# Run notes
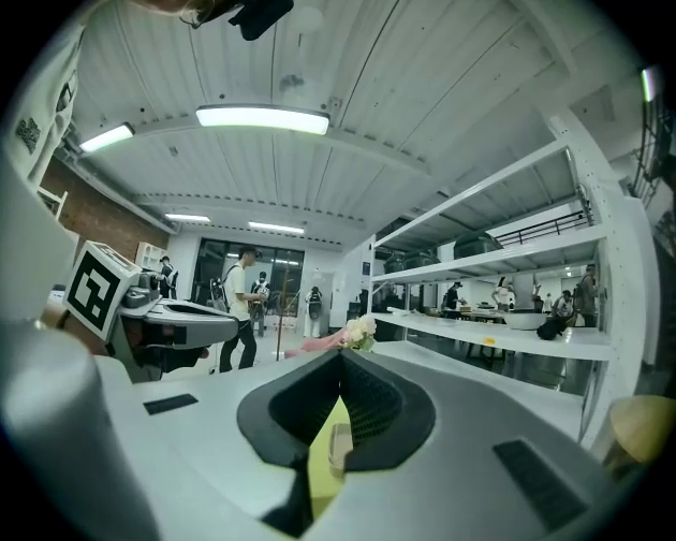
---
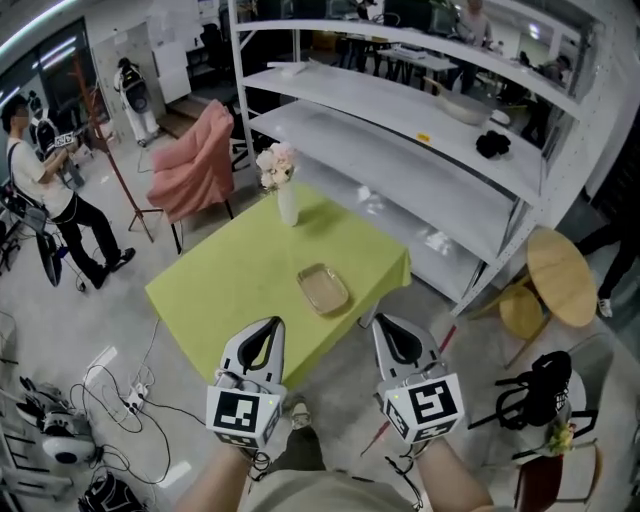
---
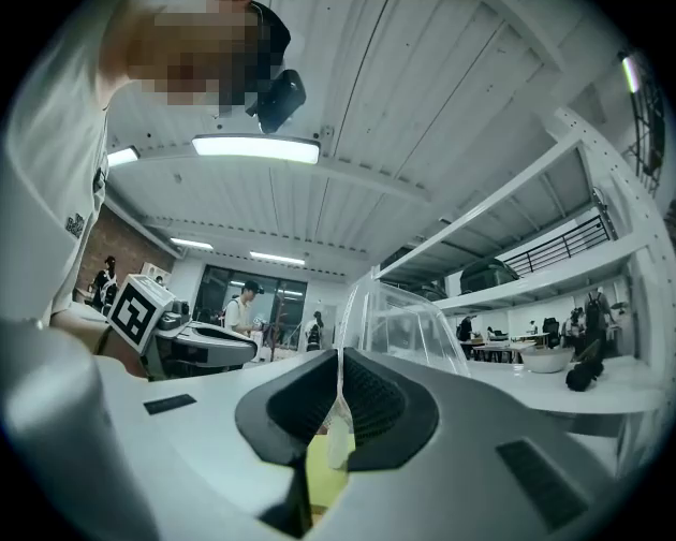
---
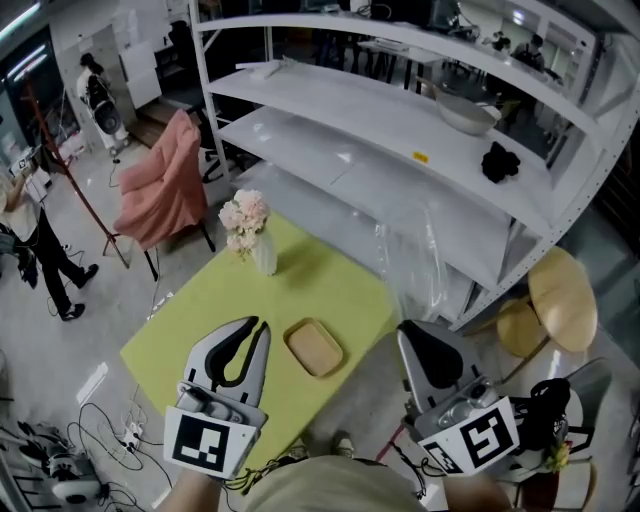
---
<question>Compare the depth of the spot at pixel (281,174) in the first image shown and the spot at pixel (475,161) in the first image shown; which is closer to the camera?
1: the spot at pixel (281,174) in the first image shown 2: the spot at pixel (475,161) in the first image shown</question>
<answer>2</answer>
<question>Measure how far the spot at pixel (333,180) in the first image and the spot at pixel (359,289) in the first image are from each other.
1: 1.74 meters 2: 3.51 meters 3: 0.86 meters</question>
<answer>2</answer>
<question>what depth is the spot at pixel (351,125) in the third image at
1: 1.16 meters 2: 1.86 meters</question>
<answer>1</answer>
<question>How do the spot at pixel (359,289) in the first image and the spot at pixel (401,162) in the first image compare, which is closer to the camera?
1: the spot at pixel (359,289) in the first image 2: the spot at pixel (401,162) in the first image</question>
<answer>2</answer>
